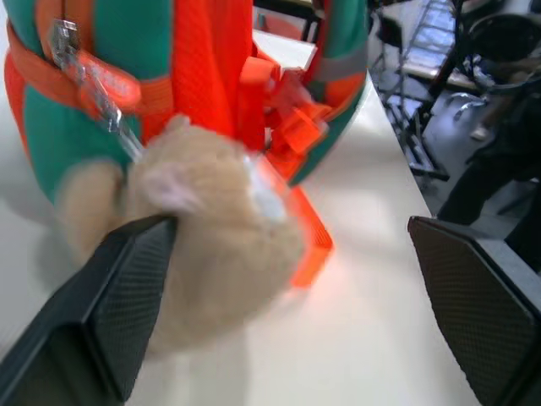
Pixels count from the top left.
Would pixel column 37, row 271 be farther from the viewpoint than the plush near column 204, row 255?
Yes.

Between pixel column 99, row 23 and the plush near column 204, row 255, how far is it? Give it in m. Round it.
Approximately 0.09m.

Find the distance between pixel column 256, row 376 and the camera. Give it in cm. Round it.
Approximately 17cm.

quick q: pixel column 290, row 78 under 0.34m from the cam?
Yes.

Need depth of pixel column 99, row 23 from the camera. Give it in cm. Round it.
Approximately 12cm.

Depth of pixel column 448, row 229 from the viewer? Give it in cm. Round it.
Approximately 8cm.

